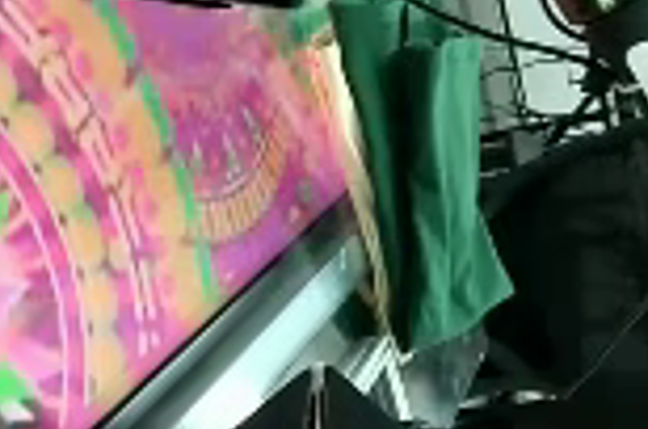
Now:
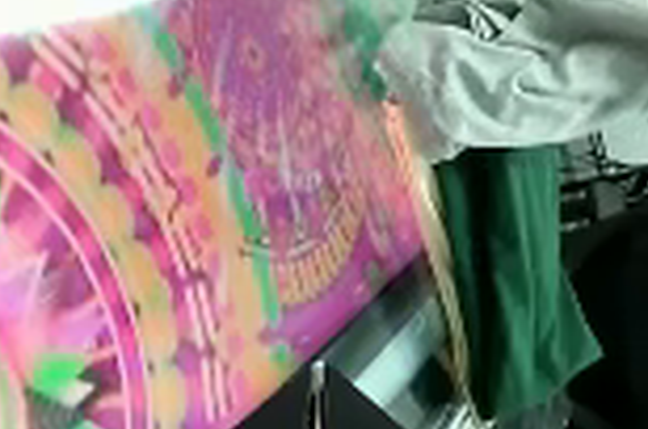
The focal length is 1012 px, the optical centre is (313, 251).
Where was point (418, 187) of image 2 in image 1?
[342, 130]
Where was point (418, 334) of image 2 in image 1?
[342, 269]
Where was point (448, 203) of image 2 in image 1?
[371, 147]
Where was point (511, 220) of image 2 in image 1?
[430, 162]
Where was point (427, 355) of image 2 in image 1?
[349, 289]
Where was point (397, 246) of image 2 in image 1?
[321, 184]
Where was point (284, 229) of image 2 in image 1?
[212, 166]
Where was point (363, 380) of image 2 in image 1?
[289, 313]
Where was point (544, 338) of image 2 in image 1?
[460, 275]
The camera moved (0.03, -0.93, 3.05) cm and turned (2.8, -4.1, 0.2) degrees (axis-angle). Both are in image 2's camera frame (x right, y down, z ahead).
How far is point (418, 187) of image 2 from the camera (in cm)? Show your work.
Match in image 1: (342, 130)
Lens distortion: small
Without the rotation = (342, 130) rotated by (-2.8, 4.1, -0.2) degrees = (414, 179)
Disparity in y = 179 − 187 = -8 px, too small to triangulate
Estimated depth ≈ 84.6 cm
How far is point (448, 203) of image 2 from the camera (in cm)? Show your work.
Match in image 1: (371, 147)
Lens distortion: small
Without the rotation = (371, 147) rotated by (-2.8, 4.1, -0.2) degrees = (443, 196)
Disparity in y = 196 − 203 = -7 px, too small to triangulate
Estimated depth ≈ 85.5 cm
